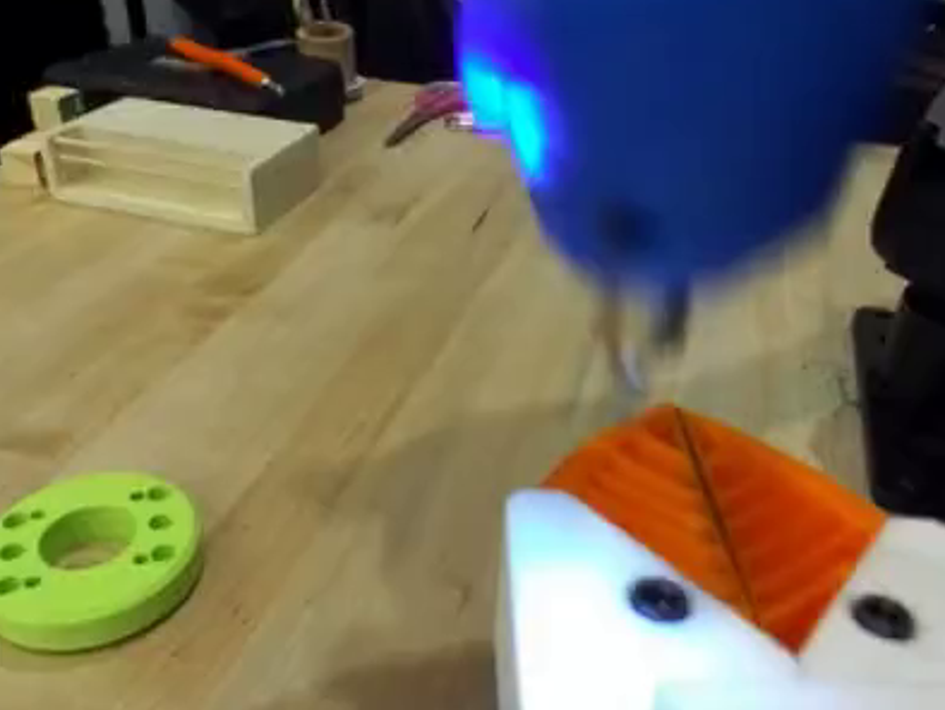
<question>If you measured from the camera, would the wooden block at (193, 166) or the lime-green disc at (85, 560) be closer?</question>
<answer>the lime-green disc</answer>
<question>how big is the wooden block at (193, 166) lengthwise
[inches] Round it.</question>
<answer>8 inches</answer>
